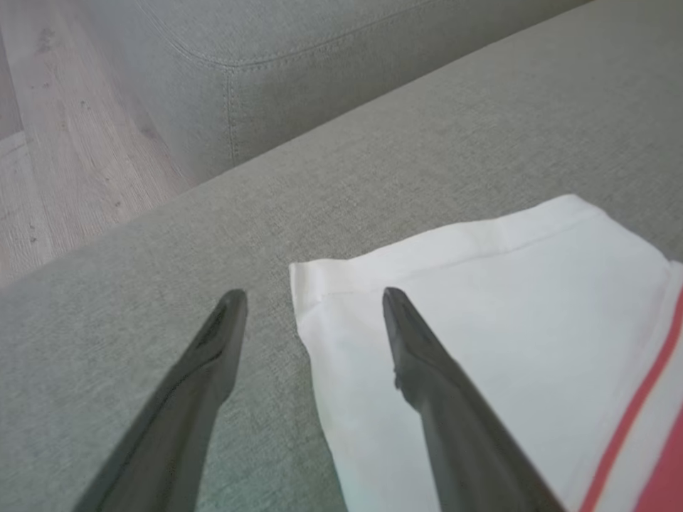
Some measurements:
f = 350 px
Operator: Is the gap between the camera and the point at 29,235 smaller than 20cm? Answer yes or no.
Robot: no
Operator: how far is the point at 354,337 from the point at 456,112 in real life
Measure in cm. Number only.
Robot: 15.0
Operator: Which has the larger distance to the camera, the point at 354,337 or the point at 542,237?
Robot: point at 542,237
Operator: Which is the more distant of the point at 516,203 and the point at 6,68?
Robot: point at 6,68
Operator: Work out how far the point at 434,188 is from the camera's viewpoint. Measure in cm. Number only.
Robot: 17.3
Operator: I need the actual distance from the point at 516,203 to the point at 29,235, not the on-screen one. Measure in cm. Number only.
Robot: 76.7
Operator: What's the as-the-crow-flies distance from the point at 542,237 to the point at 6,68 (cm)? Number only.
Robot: 127.3
